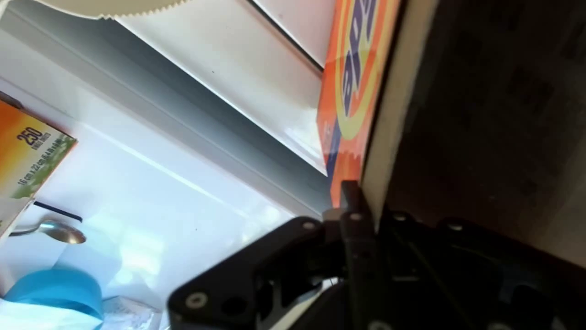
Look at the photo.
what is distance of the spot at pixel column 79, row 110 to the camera Looks like 12.3 inches.
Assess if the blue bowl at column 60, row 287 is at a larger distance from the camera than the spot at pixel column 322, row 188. no
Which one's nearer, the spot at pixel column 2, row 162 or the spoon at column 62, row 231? The nearer one is the spot at pixel column 2, row 162.
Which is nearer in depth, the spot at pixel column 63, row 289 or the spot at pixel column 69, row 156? Looks like the spot at pixel column 69, row 156.
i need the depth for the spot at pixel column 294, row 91 It's 13.0 inches away.
